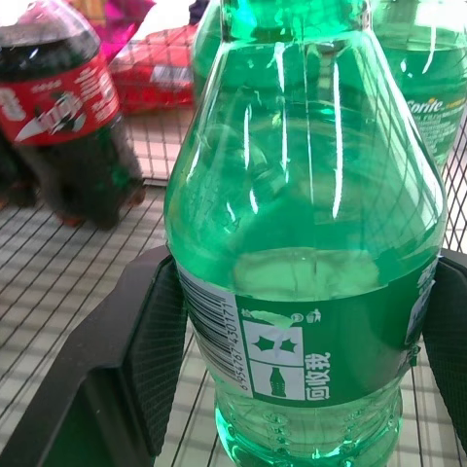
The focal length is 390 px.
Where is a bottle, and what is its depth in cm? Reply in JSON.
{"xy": [345, 286], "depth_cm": 6.5}
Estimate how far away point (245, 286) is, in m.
0.066
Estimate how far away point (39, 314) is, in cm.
22.5
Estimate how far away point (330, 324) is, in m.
0.068
